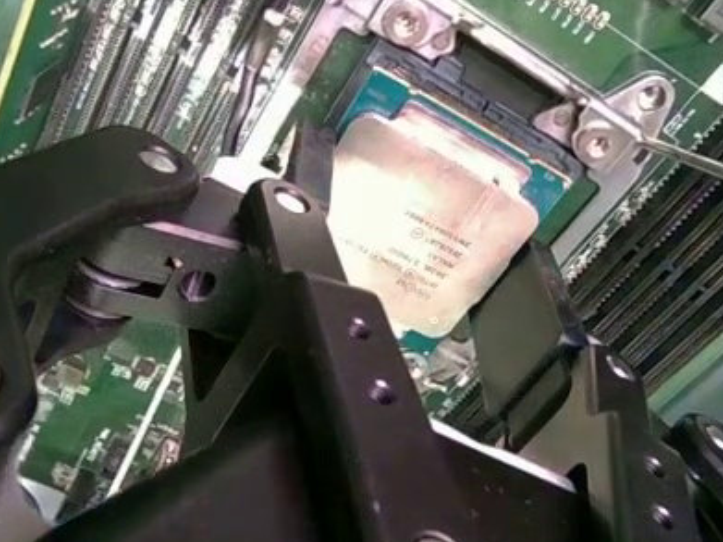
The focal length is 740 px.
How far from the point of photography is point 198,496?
0.07m

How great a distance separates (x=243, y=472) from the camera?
0.235 ft

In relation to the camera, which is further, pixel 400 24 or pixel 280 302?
pixel 400 24

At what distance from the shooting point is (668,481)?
0.312 ft

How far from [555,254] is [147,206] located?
10.2 centimetres

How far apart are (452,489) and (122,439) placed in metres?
0.16

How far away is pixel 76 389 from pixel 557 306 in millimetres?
136

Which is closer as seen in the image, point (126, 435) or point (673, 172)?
point (673, 172)

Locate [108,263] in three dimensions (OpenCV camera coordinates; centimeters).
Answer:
(-3.5, -0.1, 10.1)

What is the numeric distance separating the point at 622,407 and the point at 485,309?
0.05 metres

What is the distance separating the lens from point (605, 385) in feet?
0.38

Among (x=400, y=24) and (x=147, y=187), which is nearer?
(x=147, y=187)

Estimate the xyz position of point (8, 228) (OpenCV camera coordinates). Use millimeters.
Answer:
(-40, -5, 82)

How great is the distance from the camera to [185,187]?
0.11 m

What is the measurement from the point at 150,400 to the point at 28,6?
120 millimetres

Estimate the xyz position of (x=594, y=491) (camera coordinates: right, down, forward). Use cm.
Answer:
(2.9, 2.8, 9.3)

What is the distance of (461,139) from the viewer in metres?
0.15

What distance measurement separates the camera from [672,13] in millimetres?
140

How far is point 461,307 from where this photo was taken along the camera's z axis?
162 mm

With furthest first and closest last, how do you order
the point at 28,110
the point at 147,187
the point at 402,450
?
the point at 28,110
the point at 147,187
the point at 402,450

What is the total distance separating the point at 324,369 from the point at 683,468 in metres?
0.06

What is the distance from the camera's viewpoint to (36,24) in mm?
117

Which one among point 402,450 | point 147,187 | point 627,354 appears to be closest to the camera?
point 402,450
